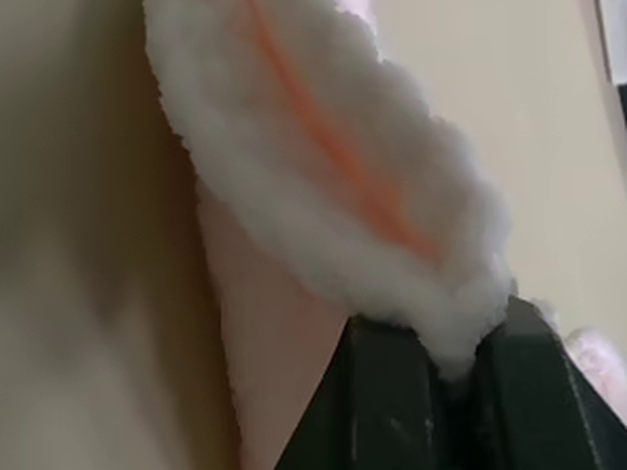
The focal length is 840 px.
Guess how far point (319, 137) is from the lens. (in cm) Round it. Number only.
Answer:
10
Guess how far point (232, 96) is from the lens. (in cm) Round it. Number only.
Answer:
10
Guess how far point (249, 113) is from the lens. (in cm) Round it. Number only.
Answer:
10
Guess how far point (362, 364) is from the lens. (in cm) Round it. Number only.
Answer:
7
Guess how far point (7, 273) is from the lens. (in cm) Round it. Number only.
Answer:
9
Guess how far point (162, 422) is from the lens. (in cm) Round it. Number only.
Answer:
11
